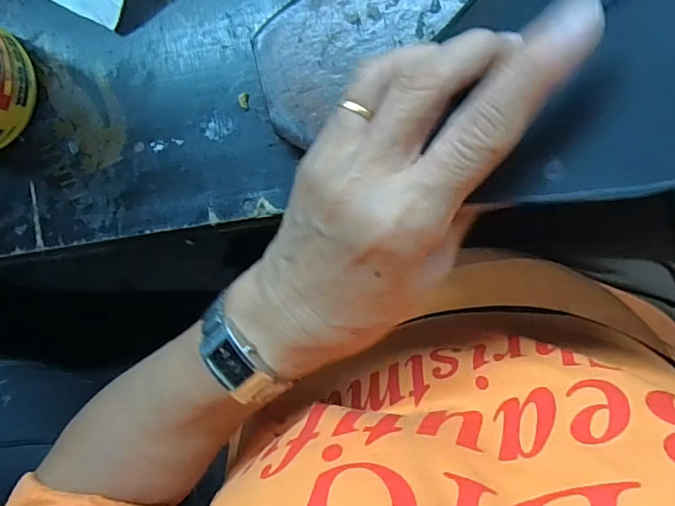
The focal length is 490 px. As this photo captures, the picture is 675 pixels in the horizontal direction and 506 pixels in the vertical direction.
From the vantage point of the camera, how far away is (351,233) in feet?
0.568

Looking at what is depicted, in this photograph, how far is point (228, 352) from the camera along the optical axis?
8.72 inches

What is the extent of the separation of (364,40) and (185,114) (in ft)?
0.432

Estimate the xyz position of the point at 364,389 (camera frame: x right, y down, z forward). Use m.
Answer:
(0.014, 0.074, 0.274)

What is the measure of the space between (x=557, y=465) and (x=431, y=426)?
5.1cm

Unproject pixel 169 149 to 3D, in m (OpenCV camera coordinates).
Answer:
(-0.119, -0.073, 0.338)

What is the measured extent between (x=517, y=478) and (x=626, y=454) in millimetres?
41

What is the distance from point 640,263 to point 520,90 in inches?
13.91

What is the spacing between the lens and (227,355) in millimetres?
222

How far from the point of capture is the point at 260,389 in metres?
0.223

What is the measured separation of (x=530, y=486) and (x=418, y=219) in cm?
11.8

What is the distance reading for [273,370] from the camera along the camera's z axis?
0.221m

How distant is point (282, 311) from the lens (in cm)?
20.9

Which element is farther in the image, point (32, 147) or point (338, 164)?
point (32, 147)

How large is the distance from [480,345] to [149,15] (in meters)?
0.307

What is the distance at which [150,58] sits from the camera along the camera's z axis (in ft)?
1.105

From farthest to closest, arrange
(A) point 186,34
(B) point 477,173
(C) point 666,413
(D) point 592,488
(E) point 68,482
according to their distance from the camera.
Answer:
1. (A) point 186,34
2. (E) point 68,482
3. (C) point 666,413
4. (D) point 592,488
5. (B) point 477,173

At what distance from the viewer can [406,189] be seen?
6.48 inches

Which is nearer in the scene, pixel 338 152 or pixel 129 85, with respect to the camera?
pixel 338 152

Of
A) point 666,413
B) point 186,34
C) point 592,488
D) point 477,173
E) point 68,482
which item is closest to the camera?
point 477,173

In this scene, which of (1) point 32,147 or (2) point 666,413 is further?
(1) point 32,147

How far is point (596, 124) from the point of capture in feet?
0.567

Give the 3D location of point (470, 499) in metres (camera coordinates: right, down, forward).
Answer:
(0.049, 0.092, 0.193)
